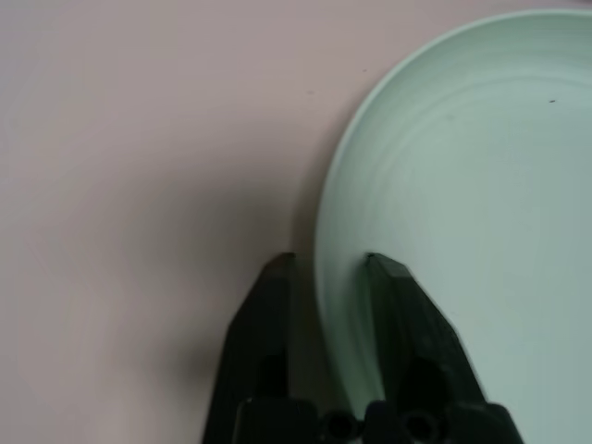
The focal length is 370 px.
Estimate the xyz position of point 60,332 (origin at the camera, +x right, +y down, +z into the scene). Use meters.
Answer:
(-0.075, 0.034, 0.114)

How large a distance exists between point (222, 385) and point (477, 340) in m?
0.090

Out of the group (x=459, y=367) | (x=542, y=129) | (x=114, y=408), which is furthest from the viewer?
(x=542, y=129)

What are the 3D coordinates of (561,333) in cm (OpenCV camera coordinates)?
(8.9, 3.7, 12.1)

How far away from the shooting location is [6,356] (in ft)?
0.367

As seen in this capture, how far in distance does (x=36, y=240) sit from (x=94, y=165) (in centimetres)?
3.1

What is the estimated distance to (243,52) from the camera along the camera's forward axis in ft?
0.469

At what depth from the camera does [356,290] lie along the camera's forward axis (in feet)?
0.374

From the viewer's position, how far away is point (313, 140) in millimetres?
136

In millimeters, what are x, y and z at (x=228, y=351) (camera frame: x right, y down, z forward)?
(-14, 25, 72)

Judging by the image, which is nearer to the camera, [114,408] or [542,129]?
[114,408]

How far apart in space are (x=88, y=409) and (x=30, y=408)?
0.017 m

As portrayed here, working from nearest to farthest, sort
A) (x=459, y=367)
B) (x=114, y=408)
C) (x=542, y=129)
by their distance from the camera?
(x=459, y=367)
(x=114, y=408)
(x=542, y=129)

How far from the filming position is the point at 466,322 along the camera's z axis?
119 millimetres

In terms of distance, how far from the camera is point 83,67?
0.447ft

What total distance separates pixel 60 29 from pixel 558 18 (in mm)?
183

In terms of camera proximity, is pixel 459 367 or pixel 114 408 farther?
pixel 114 408

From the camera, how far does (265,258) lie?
125 millimetres

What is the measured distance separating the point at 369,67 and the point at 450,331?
110mm

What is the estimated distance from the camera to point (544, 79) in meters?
0.132

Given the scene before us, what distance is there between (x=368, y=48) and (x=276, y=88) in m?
0.043

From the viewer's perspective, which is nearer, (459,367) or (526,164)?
(459,367)

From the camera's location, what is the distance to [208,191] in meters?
0.128
